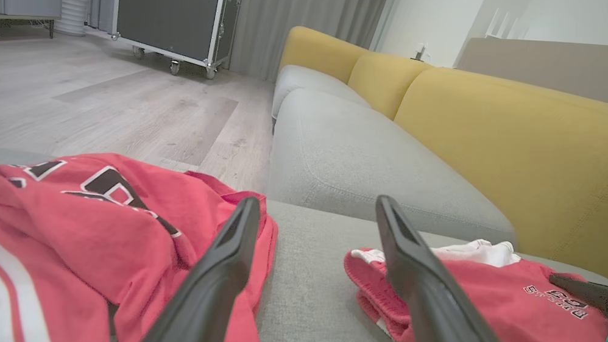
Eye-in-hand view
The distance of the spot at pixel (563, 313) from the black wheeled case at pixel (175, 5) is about 259 centimetres.
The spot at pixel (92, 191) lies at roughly 22 centimetres from the camera.
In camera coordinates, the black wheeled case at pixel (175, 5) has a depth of 217 centimetres.
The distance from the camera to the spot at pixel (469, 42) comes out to 167 centimetres.
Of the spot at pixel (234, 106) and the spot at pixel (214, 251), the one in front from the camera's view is the spot at pixel (214, 251).
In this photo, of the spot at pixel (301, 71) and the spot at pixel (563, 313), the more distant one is the spot at pixel (301, 71).
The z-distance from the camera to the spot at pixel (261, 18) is 324 centimetres.
